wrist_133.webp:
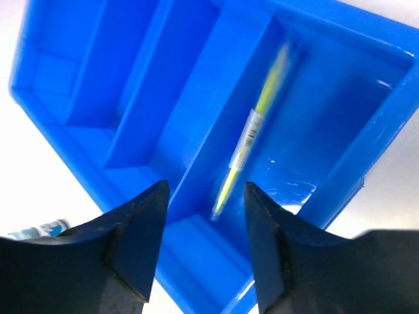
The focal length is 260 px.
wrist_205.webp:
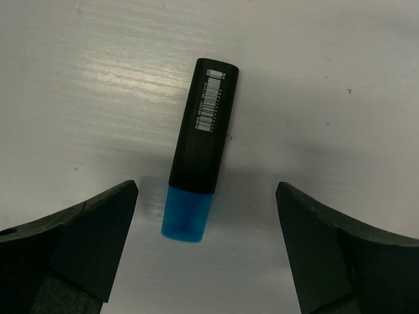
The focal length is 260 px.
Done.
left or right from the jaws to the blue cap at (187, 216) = left
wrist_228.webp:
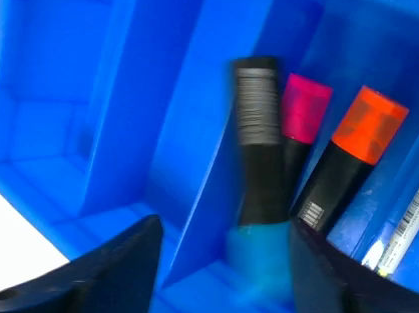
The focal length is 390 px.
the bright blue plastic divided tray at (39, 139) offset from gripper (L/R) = 15cm left
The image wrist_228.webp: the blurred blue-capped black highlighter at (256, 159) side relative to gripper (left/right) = right
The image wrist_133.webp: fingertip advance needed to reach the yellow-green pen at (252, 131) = 7cm
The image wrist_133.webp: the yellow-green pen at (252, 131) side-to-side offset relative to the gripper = 4cm right
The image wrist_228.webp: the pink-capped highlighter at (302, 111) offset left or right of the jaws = 4cm right
